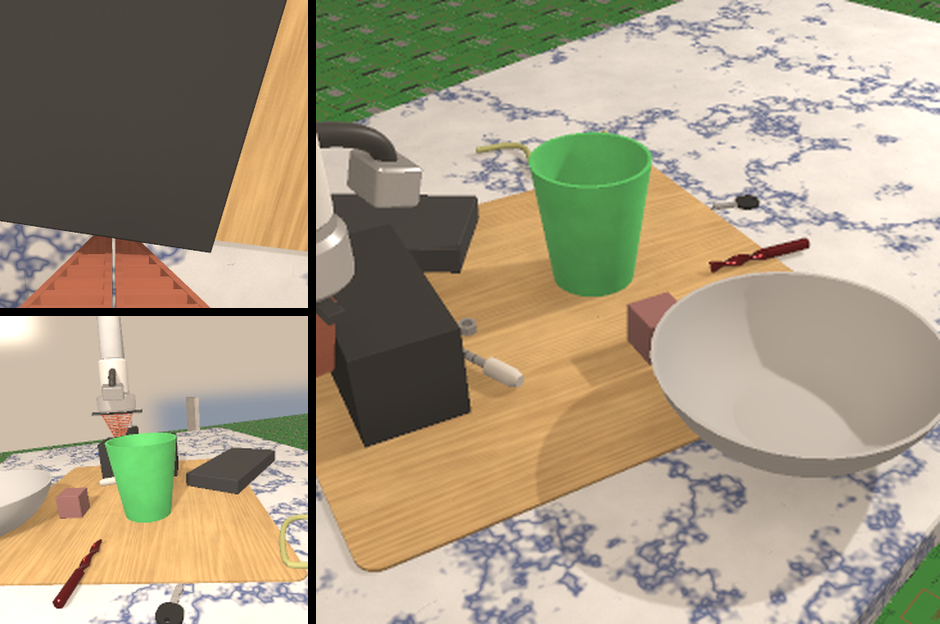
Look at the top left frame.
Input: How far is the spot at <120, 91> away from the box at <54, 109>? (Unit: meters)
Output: 0.015 m.
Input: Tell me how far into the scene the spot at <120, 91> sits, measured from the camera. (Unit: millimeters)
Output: 77 mm.
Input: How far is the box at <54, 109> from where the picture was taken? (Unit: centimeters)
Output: 7.6 cm.
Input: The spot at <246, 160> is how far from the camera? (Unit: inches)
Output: 6.4 in.
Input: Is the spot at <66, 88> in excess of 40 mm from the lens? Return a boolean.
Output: True
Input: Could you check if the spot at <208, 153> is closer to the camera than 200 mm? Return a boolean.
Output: True
